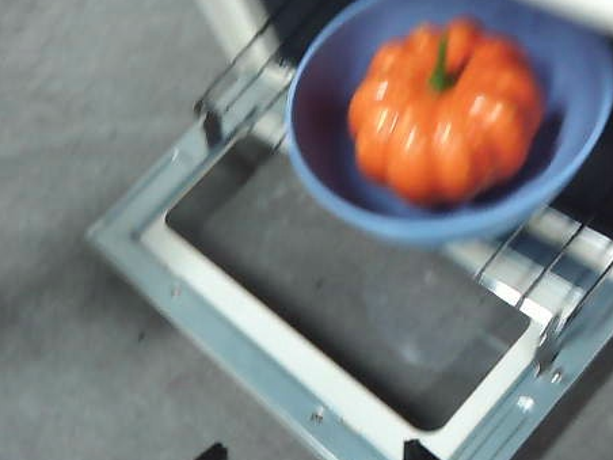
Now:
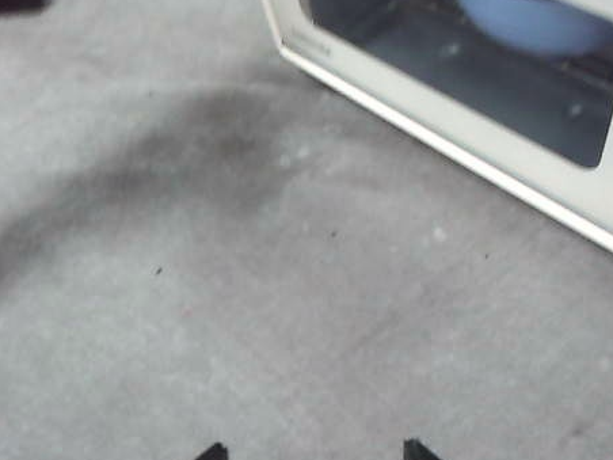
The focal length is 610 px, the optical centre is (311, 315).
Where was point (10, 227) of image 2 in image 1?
out of view
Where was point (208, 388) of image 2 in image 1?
out of view
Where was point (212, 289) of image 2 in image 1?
[198, 354]
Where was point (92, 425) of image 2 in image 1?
out of view
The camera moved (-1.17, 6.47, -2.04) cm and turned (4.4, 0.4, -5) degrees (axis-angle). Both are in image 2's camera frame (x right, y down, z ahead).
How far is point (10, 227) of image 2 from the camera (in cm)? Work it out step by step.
Match in image 1: out of view, so can't triangulate
Depth ~ 46.5 cm
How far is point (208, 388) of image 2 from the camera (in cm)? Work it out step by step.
Match in image 1: out of view, so can't triangulate
Depth ~ 36.8 cm
